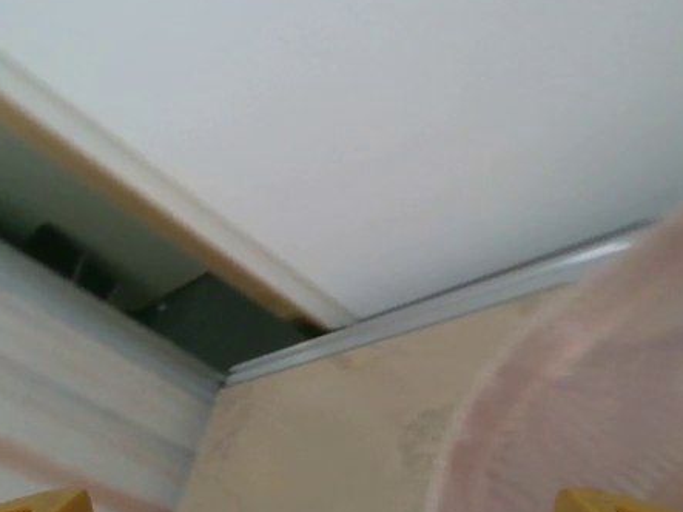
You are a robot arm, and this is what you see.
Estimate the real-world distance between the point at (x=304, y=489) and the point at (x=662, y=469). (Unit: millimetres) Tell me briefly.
The distance is about 543 millimetres.

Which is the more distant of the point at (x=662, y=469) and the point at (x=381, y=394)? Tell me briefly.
The point at (x=381, y=394) sits farther back.

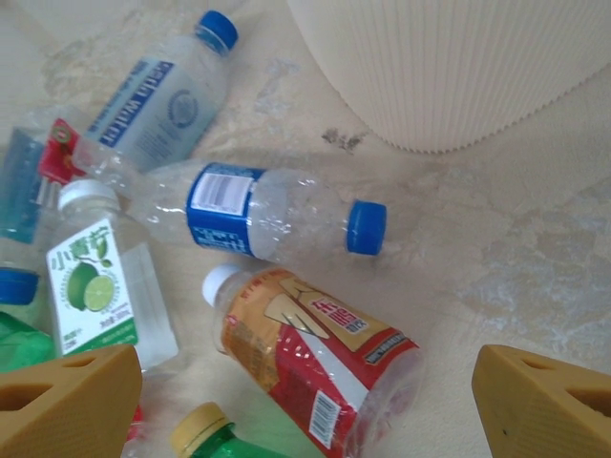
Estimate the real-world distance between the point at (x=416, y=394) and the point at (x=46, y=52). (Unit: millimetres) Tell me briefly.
The distance is about 505 millimetres.

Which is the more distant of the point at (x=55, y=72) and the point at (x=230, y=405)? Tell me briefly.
The point at (x=55, y=72) sits farther back.

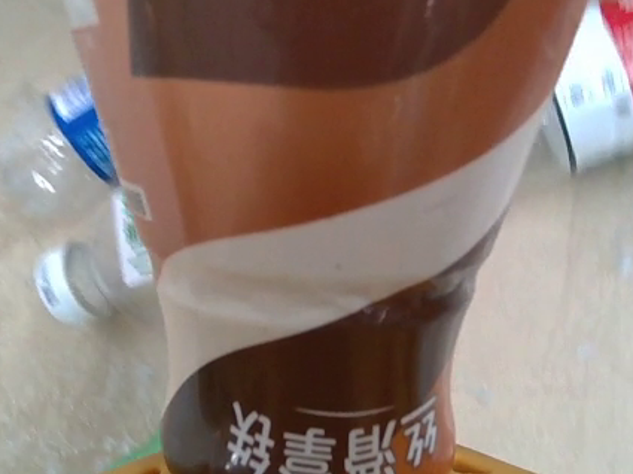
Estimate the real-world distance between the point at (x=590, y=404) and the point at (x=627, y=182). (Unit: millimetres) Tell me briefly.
The distance is about 101 millimetres.

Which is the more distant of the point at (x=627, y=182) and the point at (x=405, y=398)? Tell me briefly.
The point at (x=627, y=182) sits farther back.

